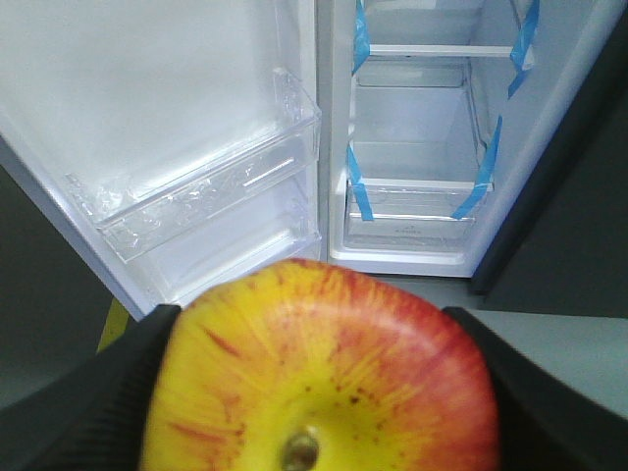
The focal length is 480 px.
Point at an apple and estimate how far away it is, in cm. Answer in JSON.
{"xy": [304, 365], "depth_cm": 8.5}
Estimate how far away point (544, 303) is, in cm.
117.1
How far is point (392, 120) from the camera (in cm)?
131.4
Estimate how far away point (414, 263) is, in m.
1.22
